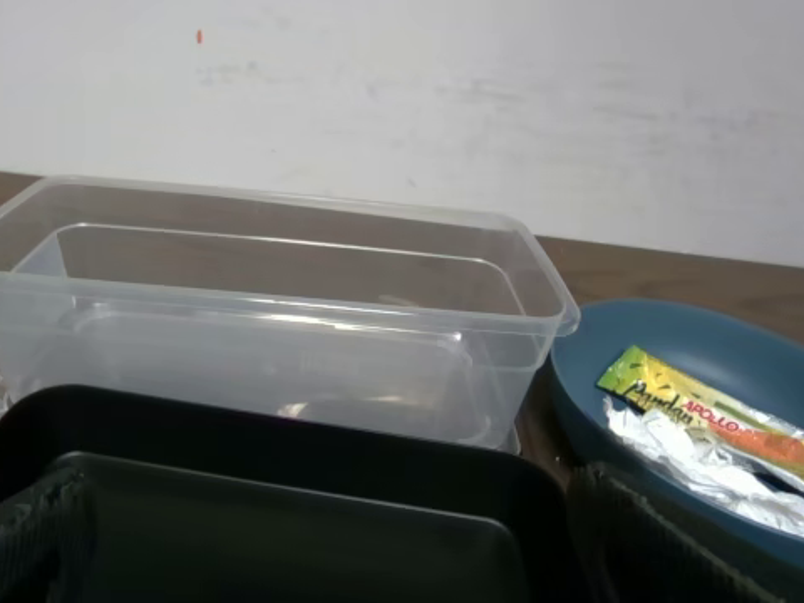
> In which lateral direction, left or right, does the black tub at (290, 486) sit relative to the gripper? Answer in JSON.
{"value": "left"}
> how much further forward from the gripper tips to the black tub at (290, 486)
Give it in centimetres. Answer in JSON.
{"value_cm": 14.7}
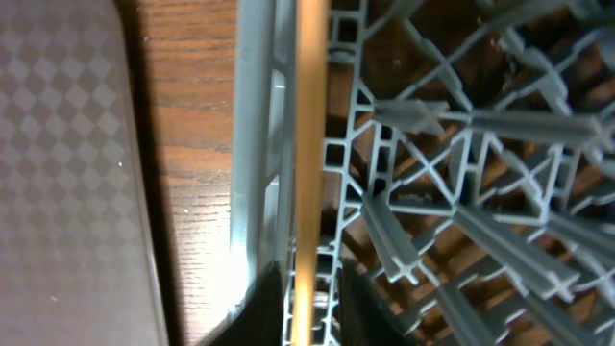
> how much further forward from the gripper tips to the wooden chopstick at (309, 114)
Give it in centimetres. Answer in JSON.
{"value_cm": 0.9}
